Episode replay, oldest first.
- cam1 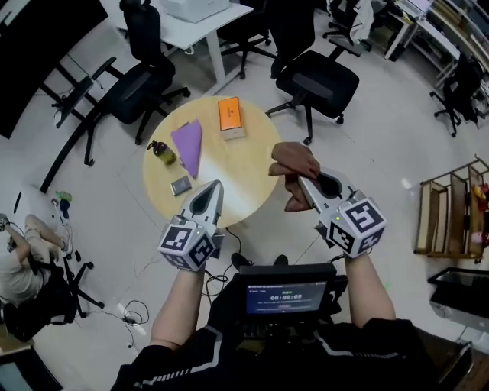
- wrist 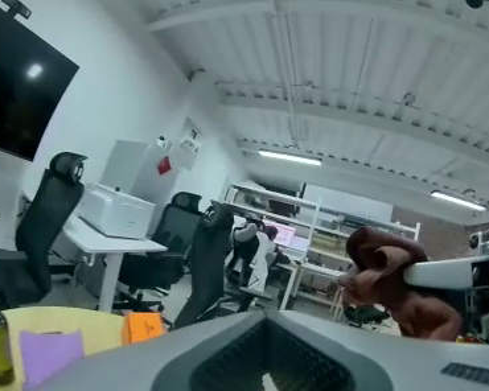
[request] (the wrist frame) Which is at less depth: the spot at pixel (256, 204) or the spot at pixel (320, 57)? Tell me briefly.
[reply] The spot at pixel (320, 57).
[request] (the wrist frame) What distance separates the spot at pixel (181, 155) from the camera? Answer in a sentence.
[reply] That's 3.66 m.
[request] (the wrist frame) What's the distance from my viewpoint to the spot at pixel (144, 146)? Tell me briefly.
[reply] Looks like 2.25 m.
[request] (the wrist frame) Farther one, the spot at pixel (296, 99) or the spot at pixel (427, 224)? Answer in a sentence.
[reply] The spot at pixel (427, 224) is more distant.
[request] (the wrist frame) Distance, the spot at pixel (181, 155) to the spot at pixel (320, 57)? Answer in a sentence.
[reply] It's about 2.82 m.
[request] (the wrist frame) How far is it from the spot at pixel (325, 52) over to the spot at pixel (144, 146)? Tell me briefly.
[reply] About 2.61 m.
